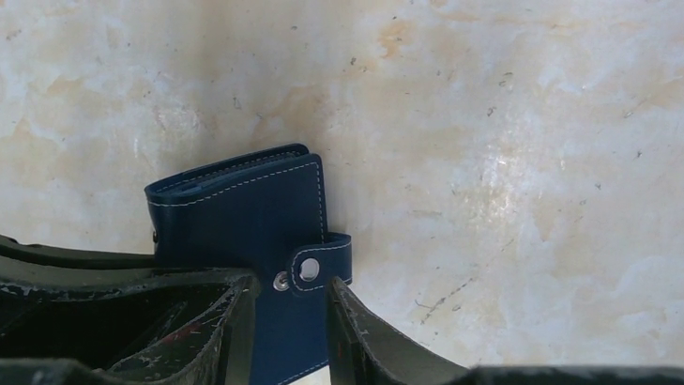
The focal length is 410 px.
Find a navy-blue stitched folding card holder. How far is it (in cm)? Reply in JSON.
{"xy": [237, 210], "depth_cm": 15.2}
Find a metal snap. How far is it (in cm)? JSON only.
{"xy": [310, 267], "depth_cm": 17.3}
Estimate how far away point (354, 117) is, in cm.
17.7
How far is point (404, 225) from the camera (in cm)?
18.5
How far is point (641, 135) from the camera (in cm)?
16.0
